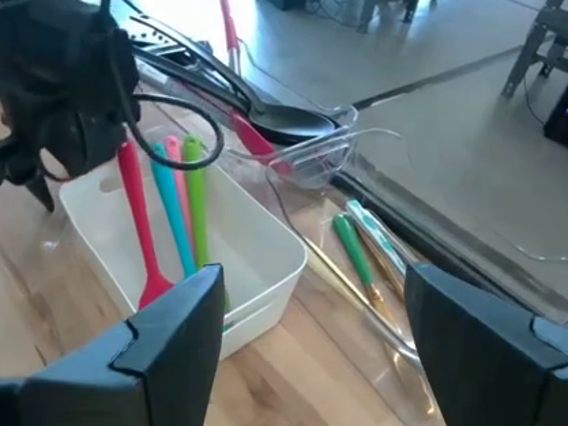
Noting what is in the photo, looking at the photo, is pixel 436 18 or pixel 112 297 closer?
pixel 112 297

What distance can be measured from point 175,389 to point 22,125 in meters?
0.38

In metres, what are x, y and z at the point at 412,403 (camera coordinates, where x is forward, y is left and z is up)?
(0.361, -0.104, -0.155)

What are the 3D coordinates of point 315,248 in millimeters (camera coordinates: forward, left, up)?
(472, -33, -37)

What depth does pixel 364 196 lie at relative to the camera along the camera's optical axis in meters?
0.52

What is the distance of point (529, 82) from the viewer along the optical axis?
119.35 inches

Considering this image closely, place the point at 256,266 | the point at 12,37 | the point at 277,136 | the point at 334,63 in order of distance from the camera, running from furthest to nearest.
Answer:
the point at 334,63 > the point at 277,136 > the point at 256,266 > the point at 12,37

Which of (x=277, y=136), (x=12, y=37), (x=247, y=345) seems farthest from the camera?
(x=277, y=136)

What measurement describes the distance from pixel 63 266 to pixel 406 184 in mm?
1780

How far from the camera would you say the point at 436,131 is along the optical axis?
94.41 inches

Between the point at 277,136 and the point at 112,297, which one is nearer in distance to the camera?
the point at 112,297

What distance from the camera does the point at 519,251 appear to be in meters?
1.79

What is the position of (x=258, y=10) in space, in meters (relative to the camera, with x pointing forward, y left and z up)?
(3.378, 0.198, 1.555)

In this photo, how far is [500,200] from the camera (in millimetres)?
2021

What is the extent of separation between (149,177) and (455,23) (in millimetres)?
3964

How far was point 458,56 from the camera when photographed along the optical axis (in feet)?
10.52

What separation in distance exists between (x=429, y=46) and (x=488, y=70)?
45.9 centimetres

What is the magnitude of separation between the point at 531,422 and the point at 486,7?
191.65 inches

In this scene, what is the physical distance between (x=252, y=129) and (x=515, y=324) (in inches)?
16.28

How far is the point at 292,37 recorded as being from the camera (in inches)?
121.75

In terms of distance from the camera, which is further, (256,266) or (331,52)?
(331,52)

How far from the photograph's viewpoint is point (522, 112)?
2.70 metres

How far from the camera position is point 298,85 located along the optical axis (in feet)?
8.47
